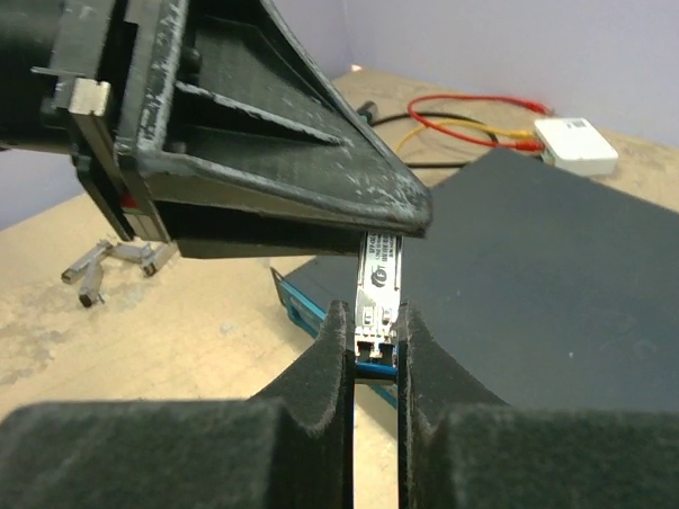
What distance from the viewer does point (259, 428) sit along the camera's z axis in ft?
0.136

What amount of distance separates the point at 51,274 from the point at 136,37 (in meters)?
0.454

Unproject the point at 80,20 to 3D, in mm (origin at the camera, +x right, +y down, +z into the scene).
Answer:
(-64, -58, 126)

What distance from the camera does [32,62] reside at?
13.9 centimetres

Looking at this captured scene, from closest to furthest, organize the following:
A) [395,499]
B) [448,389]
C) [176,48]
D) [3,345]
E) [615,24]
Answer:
[448,389]
[176,48]
[395,499]
[3,345]
[615,24]

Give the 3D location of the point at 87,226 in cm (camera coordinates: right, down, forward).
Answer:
(-28.3, -3.1, 57.6)

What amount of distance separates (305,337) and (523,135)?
14.75 inches

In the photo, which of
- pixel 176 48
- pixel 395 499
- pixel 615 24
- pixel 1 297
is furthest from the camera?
pixel 615 24

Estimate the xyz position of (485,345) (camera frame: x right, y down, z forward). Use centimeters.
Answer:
(9.8, 6.1, 31.9)

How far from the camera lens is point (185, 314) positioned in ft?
1.452

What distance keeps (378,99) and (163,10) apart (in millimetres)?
657

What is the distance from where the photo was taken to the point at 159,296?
46.7 centimetres

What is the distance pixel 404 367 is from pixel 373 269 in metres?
0.053

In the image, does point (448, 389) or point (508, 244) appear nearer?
point (448, 389)

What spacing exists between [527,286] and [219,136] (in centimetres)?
28.1

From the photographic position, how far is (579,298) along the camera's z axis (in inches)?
13.31

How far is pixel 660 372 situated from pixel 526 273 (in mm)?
115

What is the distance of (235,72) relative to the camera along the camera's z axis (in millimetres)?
151

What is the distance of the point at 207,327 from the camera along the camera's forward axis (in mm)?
427

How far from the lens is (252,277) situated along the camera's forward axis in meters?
0.471

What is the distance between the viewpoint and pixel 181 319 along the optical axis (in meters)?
0.440

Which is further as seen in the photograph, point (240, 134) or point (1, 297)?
point (1, 297)
